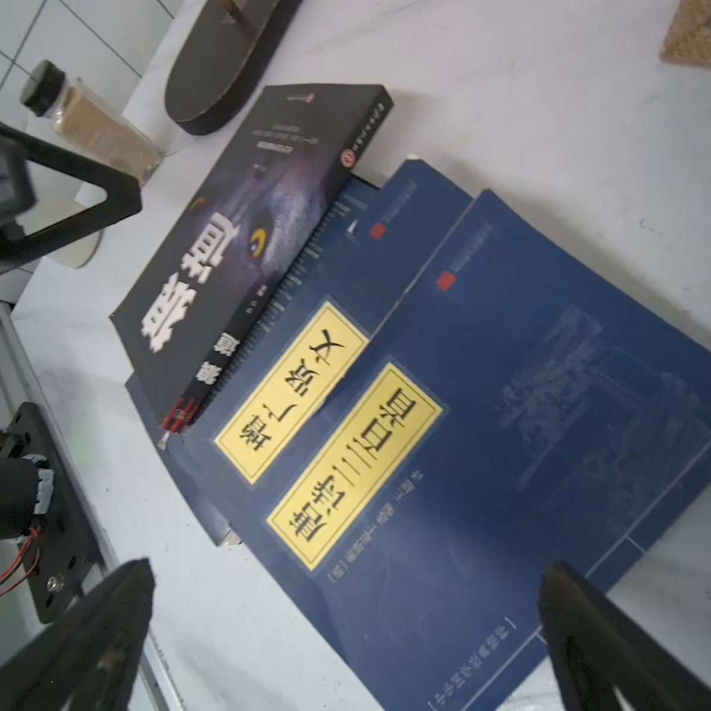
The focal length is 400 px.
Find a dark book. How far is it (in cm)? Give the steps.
Location: (192, 304)
Edge pixels: (140, 386), (335, 85)
Span in pixels = sqrt((335 - 140)**2 + (386 - 85)**2) = 359 px
Physical span ~ 20.9 cm
Depth = focal length * physical span / span in pixels = 400 * 20.9 / 359 = 23.3 cm
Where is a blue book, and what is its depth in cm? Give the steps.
Location: (524, 428)
Edge pixels: (349, 665), (631, 299)
Span in pixels = sqrt((631 - 349)**2 + (665 - 299)**2) = 462 px
Physical span ~ 17.8 cm
Depth = focal length * physical span / span in pixels = 400 * 17.8 / 462 = 15.4 cm
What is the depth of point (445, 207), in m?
0.183
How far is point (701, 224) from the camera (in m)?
0.168
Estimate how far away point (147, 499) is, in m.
0.294
